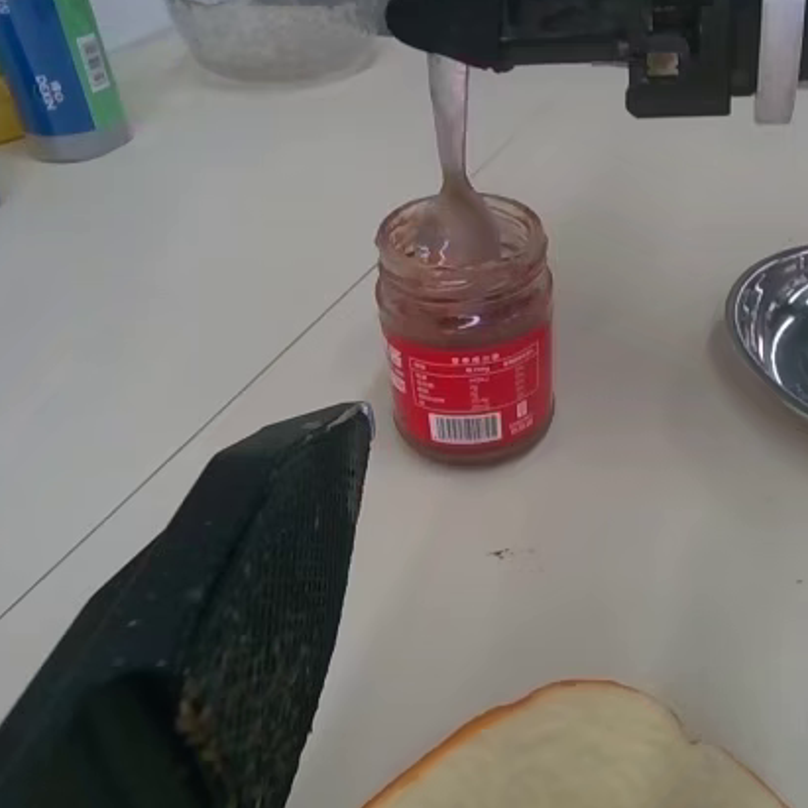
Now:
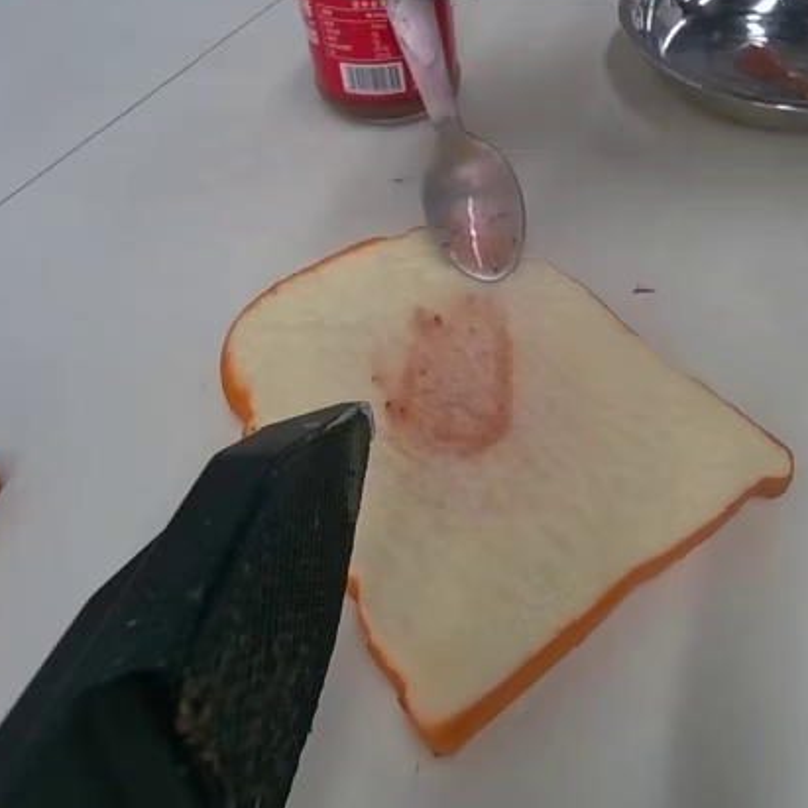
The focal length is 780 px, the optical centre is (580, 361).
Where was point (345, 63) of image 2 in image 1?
[434, 414]
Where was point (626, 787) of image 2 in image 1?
out of view
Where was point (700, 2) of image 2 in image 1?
[807, 302]
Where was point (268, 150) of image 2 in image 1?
hidden
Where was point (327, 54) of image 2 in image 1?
[415, 403]
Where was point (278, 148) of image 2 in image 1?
hidden
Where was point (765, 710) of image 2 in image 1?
out of view
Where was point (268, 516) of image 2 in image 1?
on the gripper
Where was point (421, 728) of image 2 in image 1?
out of view
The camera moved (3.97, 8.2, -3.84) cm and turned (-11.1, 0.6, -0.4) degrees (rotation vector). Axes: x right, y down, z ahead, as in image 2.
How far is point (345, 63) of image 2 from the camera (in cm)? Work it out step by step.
Same point in image 1: (434, 414)
Lens distortion: small
Without the rotation = (434, 414) rotated by (11.1, -0.6, 0.4) degrees = (425, 261)
Shift in y = 261 − 63 = 198 px
Pixels from centre = 261 − 361 = -100 px
Depth = (focal length × move down − pixels from centre × move ahead) ÷ shift = (780 × 8.2 − (-100) × (-3.84)) ÷ 198 = (6396 − 384) ÷ 198 = 6012 ÷ 198 = 30.4 cm
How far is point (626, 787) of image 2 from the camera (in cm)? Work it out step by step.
Same point in image 1: out of view, so can't triangulate
Depth by eye ≈ 15.6 cm
